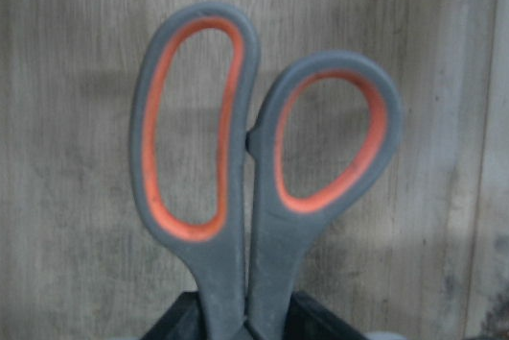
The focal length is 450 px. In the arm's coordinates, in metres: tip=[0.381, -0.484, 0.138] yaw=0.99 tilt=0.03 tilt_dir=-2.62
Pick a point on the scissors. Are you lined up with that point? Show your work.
Scissors: pixel (221, 265)
Spot straight below the gripper: (242, 310)
Error right in the image ≈ -0.006 m
Error up in the image ≈ 0.026 m
Image right, in the arm's axes = (cos(yaw), sin(yaw)) = (cos(0.99), sin(0.99)) = (0.549, 0.836)
Image up, in the arm's axes = (-sin(yaw), cos(yaw)) = (-0.836, 0.549)
Move = error right × image right + error up × image up = -0.006 × (0.549, 0.836) + 0.026 × (-0.836, 0.549) = (-0.025, 0.009) m
Target = tip + move = (0.381, -0.484) + (-0.025, 0.009) = (0.356, -0.475) m
Length of the move = √((-0.025)² + 0.009²) = 0.027 m
Lined up (within 0.02 m)? 0.027 ≥ 0.02, so no
